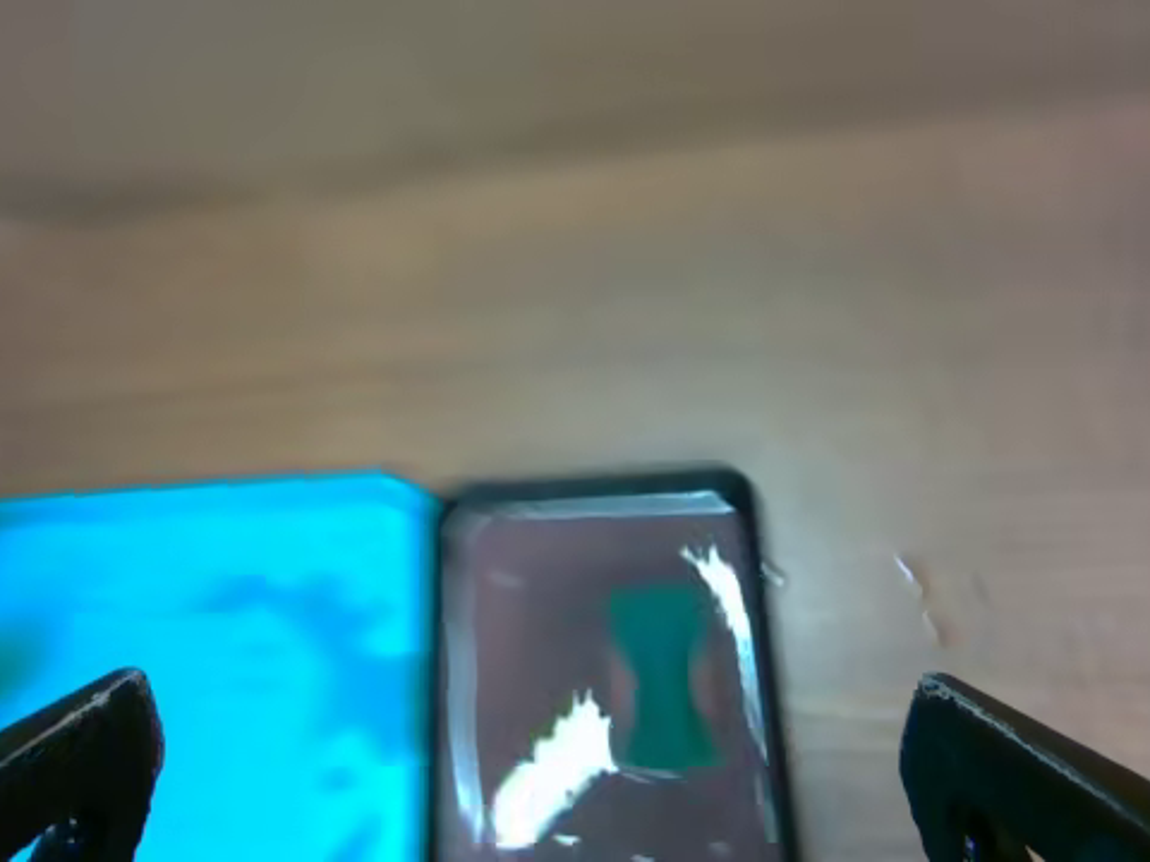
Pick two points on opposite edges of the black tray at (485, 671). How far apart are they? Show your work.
Real size ≈ 18.4 cm
Opposite edges: (444, 665), (767, 665)
Size in the image = 767 - 444 = 323 px
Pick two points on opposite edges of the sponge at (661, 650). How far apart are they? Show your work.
Real size ≈ 10.1 cm
Opposite edges: (659, 583), (667, 772)
Size in the image = √((667 - 659)² + (772 - 583)²) = 189 px
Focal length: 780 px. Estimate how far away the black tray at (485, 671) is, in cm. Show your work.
Distance = focal length × real size / size in the image = 780 × 18.4 / 323 = 44.4 cm
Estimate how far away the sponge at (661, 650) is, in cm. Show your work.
Distance = focal length × real size / size in the image = 780 × 10.1 / 189 = 41.7 cm
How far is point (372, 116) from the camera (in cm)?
53.2
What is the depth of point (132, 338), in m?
0.607
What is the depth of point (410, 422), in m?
0.529
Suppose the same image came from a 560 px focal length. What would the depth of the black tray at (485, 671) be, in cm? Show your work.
Distance = focal length × real size / size in the image = 560 × 18.4 / 323 = 31.9 cm
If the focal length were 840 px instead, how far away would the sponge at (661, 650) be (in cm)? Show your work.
Distance = focal length × real size / size in the image = 840 × 10.1 / 189 = 44.9 cm
